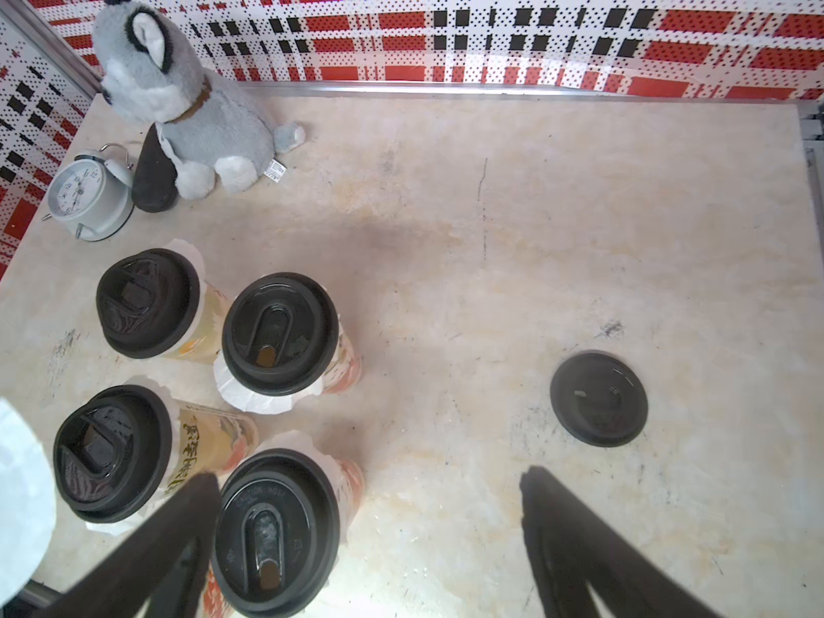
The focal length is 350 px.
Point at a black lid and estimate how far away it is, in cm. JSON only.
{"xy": [281, 323], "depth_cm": 25.7}
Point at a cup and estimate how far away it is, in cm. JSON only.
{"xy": [291, 494], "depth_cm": 22.0}
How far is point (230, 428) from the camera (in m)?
0.361
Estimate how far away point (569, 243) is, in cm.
42.8
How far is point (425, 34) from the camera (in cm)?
51.5
